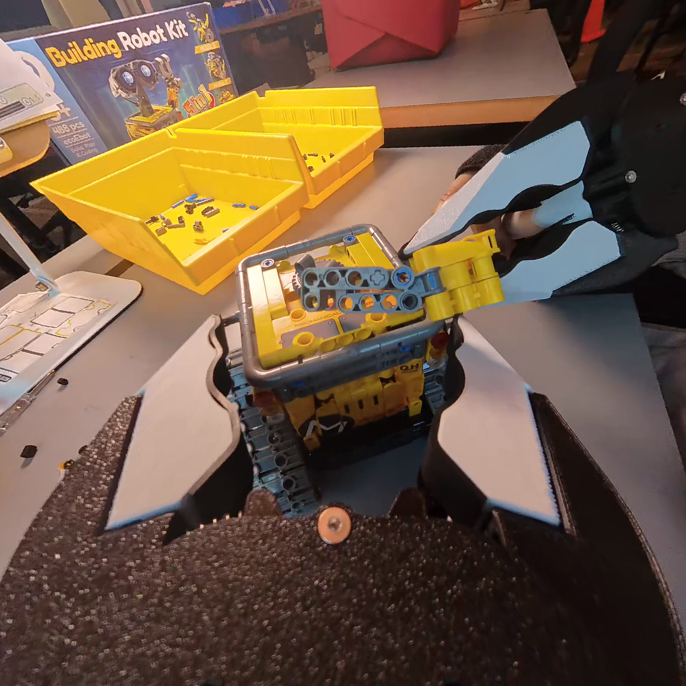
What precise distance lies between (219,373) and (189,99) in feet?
2.112

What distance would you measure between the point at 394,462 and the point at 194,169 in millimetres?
557

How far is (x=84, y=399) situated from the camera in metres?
0.269

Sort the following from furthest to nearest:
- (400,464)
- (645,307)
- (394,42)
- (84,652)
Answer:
(394,42), (645,307), (400,464), (84,652)

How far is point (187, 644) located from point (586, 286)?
0.194 meters

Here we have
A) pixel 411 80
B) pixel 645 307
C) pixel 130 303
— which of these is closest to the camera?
pixel 645 307

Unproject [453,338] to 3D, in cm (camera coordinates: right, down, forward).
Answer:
(4.6, -0.2, 11.9)

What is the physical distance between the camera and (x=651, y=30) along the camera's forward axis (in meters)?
2.800

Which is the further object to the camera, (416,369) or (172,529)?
(416,369)

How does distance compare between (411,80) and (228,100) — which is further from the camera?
(411,80)

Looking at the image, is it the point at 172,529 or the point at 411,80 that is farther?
the point at 411,80

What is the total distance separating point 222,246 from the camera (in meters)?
0.319

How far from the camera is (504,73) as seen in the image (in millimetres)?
552

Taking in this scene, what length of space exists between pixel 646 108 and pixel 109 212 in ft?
1.311

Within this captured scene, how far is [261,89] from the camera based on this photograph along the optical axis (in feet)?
2.609

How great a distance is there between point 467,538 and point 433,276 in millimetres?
78

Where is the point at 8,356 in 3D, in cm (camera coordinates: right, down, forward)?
(-34.3, 1.4, 29.5)

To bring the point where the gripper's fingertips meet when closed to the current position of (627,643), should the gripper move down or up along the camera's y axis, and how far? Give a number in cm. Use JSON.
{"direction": "down", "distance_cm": 5.9}

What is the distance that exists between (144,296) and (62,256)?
238 mm

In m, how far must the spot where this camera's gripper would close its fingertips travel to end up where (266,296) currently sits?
0.040

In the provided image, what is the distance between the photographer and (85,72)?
417 mm

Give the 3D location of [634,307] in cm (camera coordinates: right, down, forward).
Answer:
(25.0, -3.1, 24.7)

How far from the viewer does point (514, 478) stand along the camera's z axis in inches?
2.52

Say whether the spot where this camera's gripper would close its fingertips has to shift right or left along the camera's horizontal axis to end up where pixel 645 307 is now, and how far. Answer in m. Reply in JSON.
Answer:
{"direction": "right", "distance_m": 0.277}

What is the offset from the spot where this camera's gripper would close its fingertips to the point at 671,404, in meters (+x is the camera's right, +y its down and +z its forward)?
(0.231, 0.058, 0.050)

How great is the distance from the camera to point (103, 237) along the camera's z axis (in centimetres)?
39.1

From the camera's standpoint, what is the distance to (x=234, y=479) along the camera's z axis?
0.069 meters
